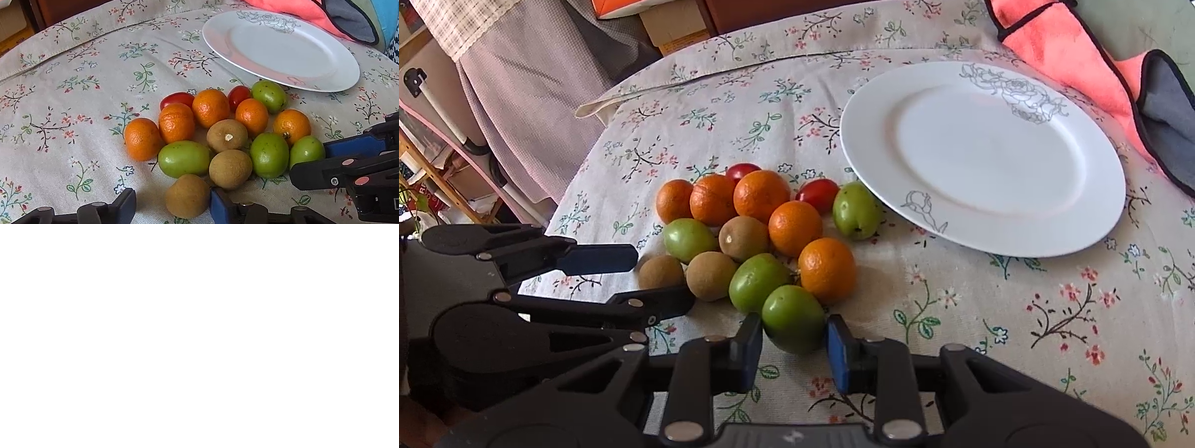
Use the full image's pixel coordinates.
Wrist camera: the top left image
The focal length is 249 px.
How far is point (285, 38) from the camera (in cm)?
29.8
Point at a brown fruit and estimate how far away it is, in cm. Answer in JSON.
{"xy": [188, 195], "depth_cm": 14.8}
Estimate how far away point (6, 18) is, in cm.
34.9
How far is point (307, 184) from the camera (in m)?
0.14
